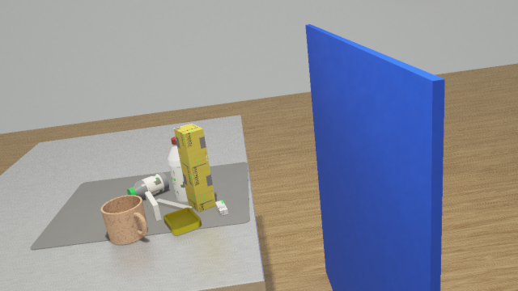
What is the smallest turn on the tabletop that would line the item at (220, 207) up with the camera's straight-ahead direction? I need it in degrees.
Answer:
15°
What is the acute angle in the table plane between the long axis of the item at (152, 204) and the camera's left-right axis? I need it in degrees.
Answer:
64°
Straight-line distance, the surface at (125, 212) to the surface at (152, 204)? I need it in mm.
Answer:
107 millimeters
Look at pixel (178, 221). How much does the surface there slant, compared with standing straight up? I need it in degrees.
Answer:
90°
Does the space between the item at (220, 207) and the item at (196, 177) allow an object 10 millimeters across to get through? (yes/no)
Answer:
no
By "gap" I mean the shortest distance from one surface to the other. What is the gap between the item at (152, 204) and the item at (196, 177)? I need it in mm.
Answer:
81 millimeters
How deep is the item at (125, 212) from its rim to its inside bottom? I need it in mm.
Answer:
76 millimeters
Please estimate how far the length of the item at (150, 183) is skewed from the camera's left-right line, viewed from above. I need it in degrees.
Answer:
39°
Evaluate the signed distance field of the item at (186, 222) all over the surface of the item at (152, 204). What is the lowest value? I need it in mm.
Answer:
13 millimeters
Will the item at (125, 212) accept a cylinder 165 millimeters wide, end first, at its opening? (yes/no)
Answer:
no
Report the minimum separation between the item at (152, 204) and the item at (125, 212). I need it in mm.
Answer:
27 millimeters
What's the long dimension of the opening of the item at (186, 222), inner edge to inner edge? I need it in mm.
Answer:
79 millimeters
